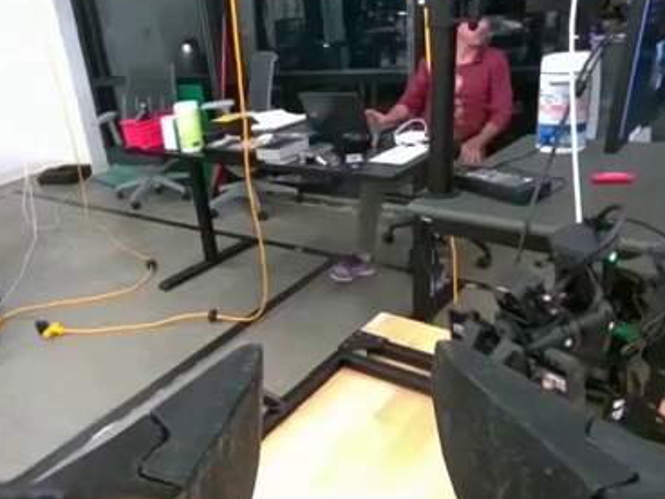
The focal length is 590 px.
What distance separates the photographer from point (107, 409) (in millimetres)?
2363

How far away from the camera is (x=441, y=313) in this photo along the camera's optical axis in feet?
8.468

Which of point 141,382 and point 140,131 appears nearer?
point 141,382

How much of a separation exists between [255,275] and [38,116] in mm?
2985

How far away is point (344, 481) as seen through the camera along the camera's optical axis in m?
0.725

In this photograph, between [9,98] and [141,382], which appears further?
[9,98]

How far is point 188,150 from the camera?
283.4cm

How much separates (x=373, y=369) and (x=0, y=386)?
230.6 cm

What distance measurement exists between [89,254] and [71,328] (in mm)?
1039

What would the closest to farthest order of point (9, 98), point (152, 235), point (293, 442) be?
1. point (293, 442)
2. point (152, 235)
3. point (9, 98)

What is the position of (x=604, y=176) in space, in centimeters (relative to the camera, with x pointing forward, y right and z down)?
(124.4, 55.1, -14.8)

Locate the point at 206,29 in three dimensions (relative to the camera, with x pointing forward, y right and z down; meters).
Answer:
(4.391, -0.948, -1.644)

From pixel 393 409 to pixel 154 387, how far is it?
6.254 feet

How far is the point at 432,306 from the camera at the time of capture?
7.970 ft

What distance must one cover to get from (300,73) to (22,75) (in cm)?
256.0

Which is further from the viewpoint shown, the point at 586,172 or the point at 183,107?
the point at 183,107

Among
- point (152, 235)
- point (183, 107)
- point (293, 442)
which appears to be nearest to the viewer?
point (293, 442)

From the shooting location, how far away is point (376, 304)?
3.058 m

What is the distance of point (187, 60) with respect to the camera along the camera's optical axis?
4.496 m

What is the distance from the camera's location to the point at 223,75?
171.45 inches

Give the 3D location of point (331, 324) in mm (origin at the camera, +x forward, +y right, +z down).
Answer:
(2909, -9, 374)

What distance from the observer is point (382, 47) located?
409.3 centimetres

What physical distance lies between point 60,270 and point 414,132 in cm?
247.8
